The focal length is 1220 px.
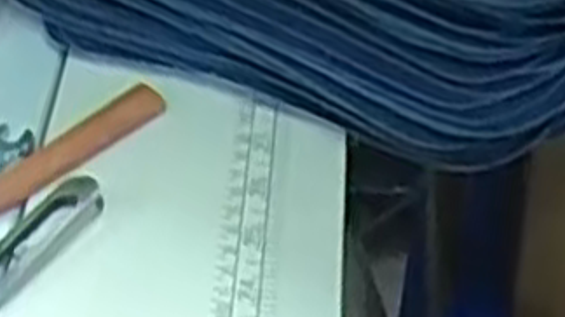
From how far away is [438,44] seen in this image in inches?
18.49

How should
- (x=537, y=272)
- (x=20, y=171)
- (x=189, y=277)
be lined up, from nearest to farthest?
(x=189, y=277)
(x=20, y=171)
(x=537, y=272)

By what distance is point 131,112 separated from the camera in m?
0.510

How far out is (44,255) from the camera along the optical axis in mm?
450

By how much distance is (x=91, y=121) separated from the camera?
1.659ft

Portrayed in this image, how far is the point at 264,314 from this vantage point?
0.428 m

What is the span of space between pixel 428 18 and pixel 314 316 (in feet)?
0.406

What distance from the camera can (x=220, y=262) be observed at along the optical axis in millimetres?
449

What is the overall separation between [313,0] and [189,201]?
0.098 meters

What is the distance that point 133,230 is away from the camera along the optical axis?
46.1 centimetres

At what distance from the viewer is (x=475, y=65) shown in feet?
1.515

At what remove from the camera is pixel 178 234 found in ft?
1.510

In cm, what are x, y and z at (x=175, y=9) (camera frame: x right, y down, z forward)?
(-4.6, -6.4, 52.6)

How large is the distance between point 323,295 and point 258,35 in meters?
0.119

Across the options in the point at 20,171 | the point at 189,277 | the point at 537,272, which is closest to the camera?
the point at 189,277

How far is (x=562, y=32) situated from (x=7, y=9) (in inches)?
10.56

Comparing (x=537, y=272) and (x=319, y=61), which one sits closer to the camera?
(x=319, y=61)

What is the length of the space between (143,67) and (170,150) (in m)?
0.059

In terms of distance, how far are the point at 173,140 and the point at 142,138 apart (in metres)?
0.013

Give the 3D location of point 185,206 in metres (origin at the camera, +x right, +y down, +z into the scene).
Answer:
(-0.038, 0.019, 0.473)

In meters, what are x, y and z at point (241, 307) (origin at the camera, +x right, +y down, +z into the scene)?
(-0.014, 0.053, 0.429)

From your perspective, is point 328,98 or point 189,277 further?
point 328,98
